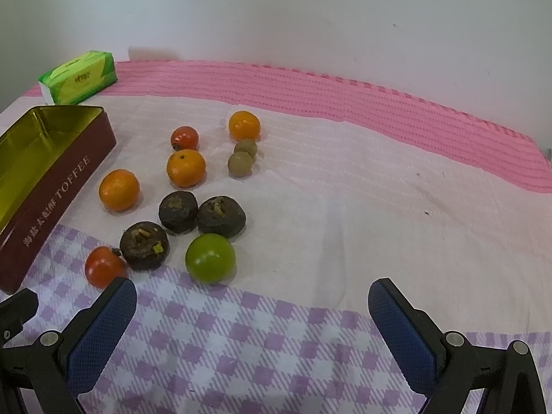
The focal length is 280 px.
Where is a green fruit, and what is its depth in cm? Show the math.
Position in the image: (210, 258)
Edge pixels: (184, 259), (236, 259)
Span in the image = 236 - 184 = 52 px
True span ≈ 3.7 cm
Depth = focal length · true span / span in the image = 280 · 3.7 / 52 = 19.9 cm
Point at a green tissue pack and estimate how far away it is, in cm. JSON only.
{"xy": [79, 77], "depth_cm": 37.1}
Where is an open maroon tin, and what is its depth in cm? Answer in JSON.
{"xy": [40, 200], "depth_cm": 20.7}
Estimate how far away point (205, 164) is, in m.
0.27
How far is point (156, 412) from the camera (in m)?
0.14
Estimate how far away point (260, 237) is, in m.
0.23
